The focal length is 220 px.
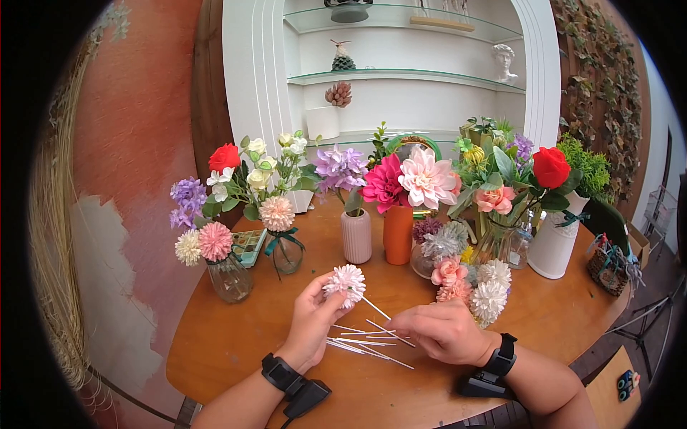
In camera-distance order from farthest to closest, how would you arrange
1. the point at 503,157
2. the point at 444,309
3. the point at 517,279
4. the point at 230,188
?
the point at 517,279
the point at 230,188
the point at 503,157
the point at 444,309

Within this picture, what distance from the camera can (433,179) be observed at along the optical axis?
32.0 centimetres

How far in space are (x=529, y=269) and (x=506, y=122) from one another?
39.3 centimetres

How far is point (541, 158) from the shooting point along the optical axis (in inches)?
8.08

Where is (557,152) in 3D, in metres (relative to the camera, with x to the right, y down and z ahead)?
(0.262, -0.095, 0.190)

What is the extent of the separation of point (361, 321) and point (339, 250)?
0.209 meters

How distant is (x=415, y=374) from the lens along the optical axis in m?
0.264

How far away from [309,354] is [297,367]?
0.084 feet

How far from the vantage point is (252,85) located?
0.449 meters

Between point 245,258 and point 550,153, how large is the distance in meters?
0.621

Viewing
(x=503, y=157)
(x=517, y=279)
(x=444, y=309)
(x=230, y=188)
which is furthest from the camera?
(x=517, y=279)

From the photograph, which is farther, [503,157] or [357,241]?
[357,241]

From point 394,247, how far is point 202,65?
1008 mm

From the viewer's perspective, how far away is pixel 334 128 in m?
0.643

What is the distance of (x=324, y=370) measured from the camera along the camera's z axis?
0.278 meters

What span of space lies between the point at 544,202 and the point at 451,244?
179 millimetres

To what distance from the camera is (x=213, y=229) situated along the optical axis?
302 mm

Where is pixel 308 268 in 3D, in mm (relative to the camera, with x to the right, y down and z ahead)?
(-115, 100, 478)

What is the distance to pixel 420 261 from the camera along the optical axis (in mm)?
444

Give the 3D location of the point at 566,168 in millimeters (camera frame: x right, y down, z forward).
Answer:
(269, -72, 182)

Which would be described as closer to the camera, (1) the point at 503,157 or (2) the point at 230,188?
(1) the point at 503,157

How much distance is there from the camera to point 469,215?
1.959 ft
